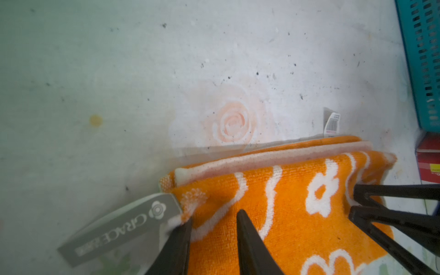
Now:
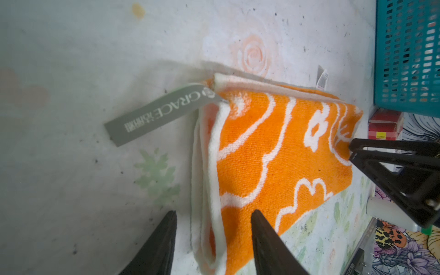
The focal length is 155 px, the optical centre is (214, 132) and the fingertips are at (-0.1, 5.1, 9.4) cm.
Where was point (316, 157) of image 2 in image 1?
[331, 222]
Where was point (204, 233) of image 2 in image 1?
out of view
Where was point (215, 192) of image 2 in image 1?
out of view
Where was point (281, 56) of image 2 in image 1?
[269, 113]
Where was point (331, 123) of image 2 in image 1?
[345, 177]
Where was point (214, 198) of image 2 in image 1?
out of view
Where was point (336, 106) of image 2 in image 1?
[350, 159]
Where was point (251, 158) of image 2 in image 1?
[229, 246]
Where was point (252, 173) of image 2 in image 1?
[233, 264]
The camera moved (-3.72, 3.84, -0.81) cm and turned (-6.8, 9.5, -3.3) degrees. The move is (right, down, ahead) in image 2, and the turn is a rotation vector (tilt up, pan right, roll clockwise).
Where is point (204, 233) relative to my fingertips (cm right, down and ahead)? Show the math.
Match in image 1: out of view, so can't triangulate
Depth ~ 9.8 cm
Right of the camera ~ -0.6 cm
Down from the camera ~ 6.0 cm
Offset = (right, down, depth) - fingertips = (-0.6, 6.0, 9.8) - (-0.1, 5.1, 9.4) = (-0.5, 0.9, 0.4) cm
Between the fingers? maybe
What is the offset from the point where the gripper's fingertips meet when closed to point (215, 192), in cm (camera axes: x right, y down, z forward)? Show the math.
Match in image 1: out of view, so can't triangulate
Depth ~ 9.1 cm
Right of the camera ~ 0.1 cm
Down from the camera ~ 3.3 cm
Offset = (right, down, depth) - fingertips = (0.1, 3.3, 9.1) - (-0.1, 5.1, 9.4) = (0.2, -1.8, -0.3) cm
Between the fingers? maybe
